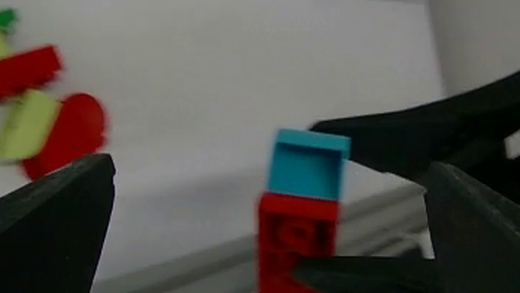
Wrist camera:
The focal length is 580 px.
### Suppose the pale yellow-green brick at (33, 112) was accidentally set down in the cyan-blue lego at (307, 164)'s spot. To return it, should it go left or right in this view?
Left.

### Suppose a bug flipped the camera feed horizontally. Would the pale yellow-green brick at (33, 112) then show up to the left or right of the cyan-blue lego at (307, 164)?
Right.

### With one ping from a sonar on the camera, would it pick up the echo off the red lego at (294, 226) after the one off the pale yellow-green brick at (33, 112)?
No.

### Would the red lego at (294, 226) need a longer hook than the pale yellow-green brick at (33, 112) to pull it in to the camera?
No.

